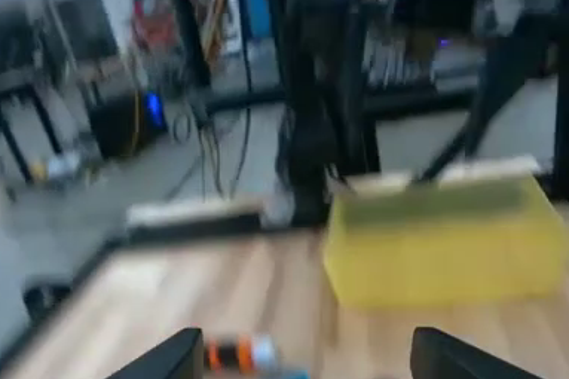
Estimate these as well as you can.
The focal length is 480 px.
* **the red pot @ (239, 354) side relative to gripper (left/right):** left
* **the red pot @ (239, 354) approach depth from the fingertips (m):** 0.339
